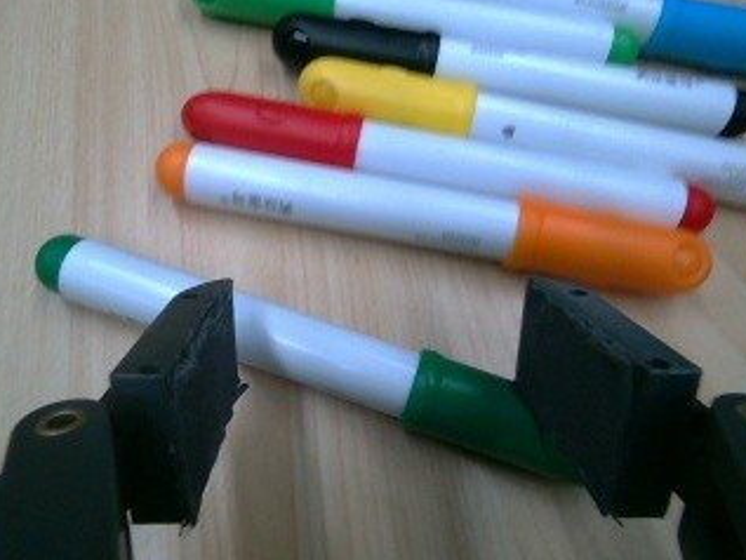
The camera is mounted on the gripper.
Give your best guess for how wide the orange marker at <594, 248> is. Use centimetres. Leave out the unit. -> 1.4
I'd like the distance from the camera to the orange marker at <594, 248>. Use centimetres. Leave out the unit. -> 11.7
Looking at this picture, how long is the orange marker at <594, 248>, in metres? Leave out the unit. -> 0.132
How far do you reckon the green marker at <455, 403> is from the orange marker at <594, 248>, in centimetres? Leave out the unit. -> 5.0
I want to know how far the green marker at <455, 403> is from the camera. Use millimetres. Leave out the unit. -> 105
